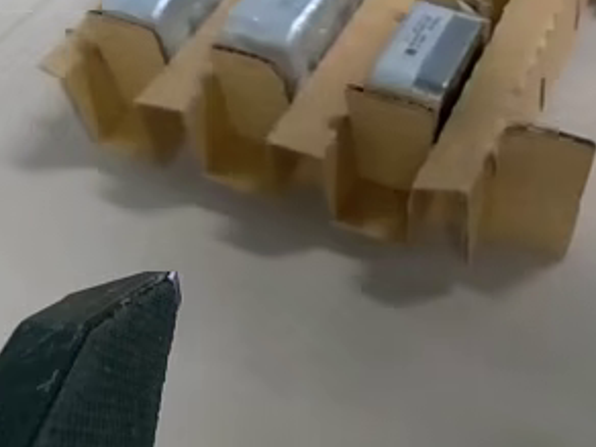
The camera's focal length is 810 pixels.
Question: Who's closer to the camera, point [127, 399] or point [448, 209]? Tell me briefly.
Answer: Point [127, 399] is in front.

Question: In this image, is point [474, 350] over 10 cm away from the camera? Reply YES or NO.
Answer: YES

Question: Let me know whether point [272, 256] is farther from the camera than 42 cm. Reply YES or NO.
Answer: NO

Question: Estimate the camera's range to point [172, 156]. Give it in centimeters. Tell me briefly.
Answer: Somewhere near 27.5 cm.

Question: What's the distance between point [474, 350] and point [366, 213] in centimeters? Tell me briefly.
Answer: About 5.2 cm.

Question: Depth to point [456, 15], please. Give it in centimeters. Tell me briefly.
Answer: Looks like 23.7 cm.

